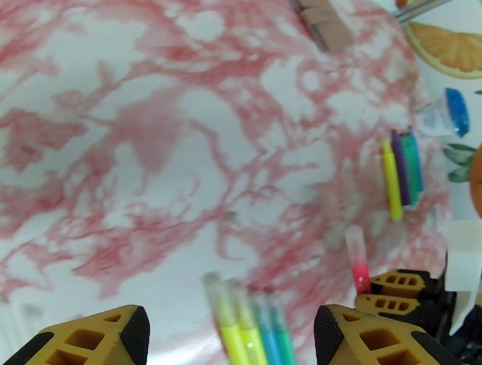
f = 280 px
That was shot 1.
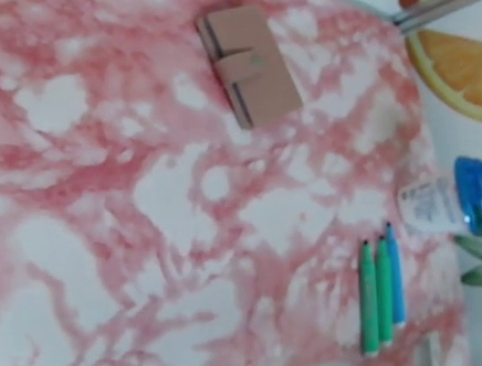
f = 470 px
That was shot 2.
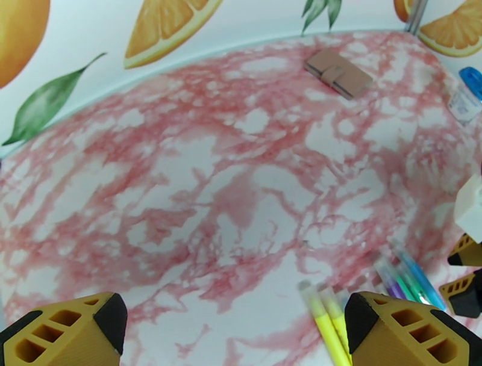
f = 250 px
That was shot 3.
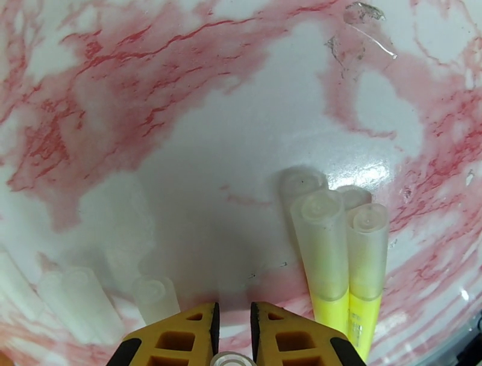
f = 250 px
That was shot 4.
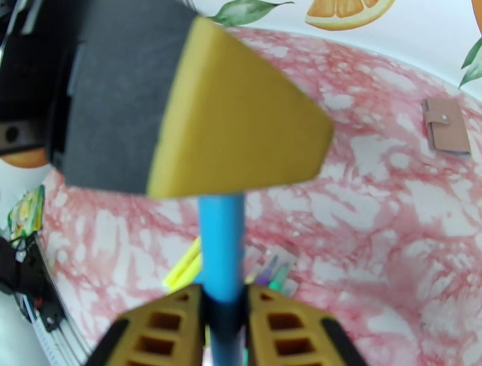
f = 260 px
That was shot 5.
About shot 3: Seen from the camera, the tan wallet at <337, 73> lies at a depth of 36.2 cm.
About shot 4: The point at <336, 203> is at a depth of 6.9 cm.
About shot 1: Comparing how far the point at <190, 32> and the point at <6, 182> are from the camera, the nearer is the point at <6, 182>.
